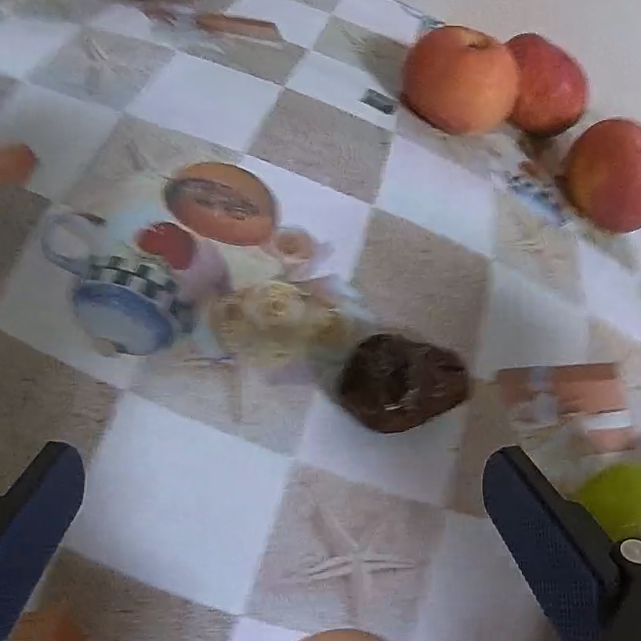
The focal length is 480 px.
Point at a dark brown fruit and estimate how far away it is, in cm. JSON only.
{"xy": [402, 392], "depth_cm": 15.9}
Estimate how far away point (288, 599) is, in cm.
14.6
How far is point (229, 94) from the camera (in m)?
0.239
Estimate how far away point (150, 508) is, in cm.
15.0
